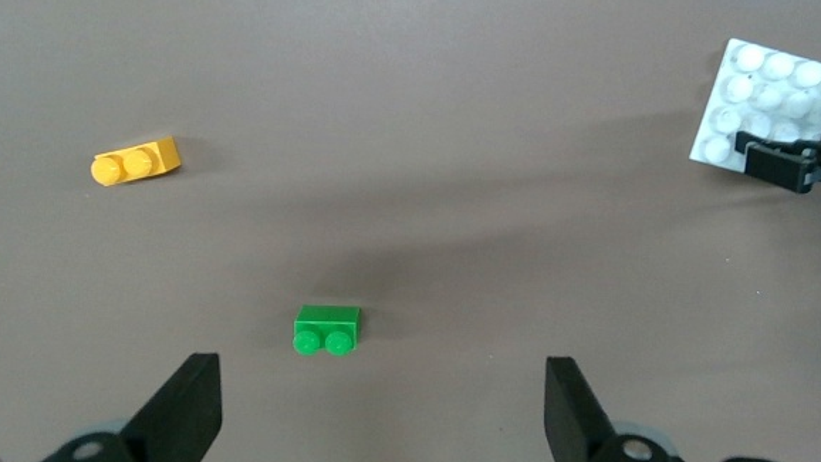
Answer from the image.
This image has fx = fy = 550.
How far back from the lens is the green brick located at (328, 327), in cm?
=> 55.6cm
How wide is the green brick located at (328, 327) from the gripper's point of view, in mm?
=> 64mm
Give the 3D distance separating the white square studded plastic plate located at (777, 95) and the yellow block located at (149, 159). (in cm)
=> 61.5cm
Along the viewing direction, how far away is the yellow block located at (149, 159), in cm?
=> 51.6cm
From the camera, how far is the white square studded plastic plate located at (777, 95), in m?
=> 0.544m
